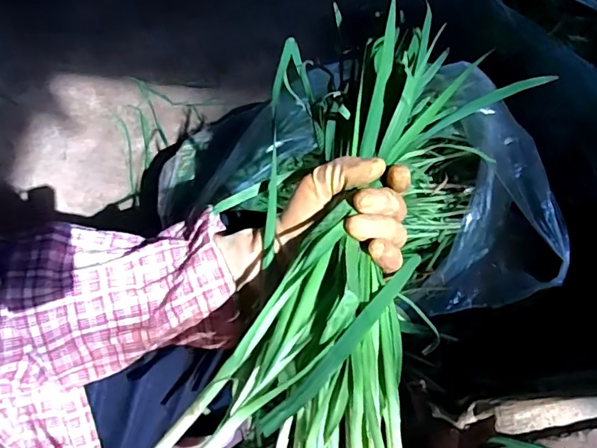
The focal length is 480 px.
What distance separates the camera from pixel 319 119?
0.43 metres

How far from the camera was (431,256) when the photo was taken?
679 mm

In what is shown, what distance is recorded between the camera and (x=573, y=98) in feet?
2.24

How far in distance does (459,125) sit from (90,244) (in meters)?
0.49

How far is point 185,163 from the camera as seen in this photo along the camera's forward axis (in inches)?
31.42

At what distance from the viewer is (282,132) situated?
72.0cm

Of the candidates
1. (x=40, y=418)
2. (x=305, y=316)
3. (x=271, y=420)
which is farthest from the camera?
(x=40, y=418)

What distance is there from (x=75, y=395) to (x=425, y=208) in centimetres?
47.2

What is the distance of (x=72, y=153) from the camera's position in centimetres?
104.2

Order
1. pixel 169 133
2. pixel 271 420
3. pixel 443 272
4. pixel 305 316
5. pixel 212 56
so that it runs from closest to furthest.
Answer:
pixel 271 420 < pixel 305 316 < pixel 443 272 < pixel 169 133 < pixel 212 56

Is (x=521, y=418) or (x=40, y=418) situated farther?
(x=521, y=418)

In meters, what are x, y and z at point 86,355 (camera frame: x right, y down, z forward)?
(-0.144, 0.090, 0.346)

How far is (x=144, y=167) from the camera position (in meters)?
1.02

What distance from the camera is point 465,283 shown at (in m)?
0.72

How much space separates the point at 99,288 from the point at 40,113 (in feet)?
2.96

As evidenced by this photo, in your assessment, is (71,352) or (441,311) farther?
(441,311)

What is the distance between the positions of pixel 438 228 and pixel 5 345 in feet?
1.68

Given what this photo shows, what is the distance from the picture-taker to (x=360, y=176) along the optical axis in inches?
13.76

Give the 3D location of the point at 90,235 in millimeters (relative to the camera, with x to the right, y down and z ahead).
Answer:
(-150, 8, 365)

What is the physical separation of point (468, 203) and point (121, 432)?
49.1 cm

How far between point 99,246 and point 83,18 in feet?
3.63

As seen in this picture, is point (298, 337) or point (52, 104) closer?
point (298, 337)

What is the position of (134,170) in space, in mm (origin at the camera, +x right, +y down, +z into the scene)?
(-334, -111, 1024)
